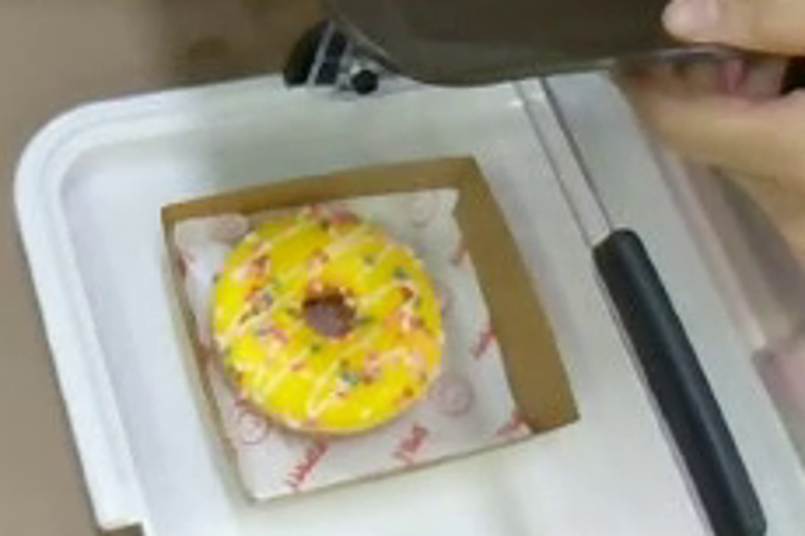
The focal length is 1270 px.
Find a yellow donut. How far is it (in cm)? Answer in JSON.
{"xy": [327, 310], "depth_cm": 50.0}
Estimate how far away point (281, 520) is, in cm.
48.6
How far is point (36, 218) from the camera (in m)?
0.498
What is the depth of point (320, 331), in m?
0.495
